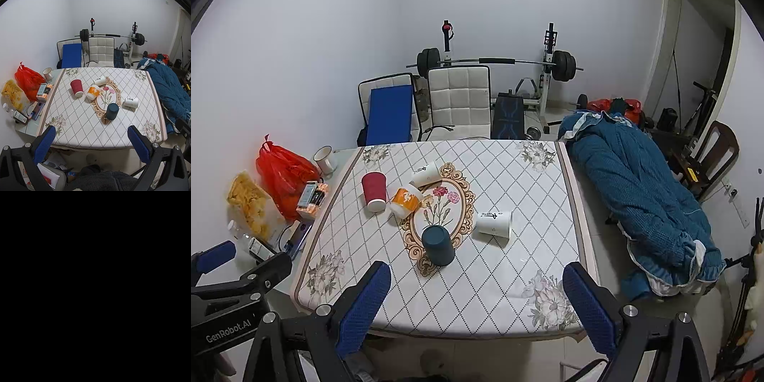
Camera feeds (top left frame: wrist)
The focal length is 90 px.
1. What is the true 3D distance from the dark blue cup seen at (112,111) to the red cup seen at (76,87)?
301 millimetres
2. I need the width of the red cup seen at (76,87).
74 millimetres
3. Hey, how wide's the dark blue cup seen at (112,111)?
64 millimetres
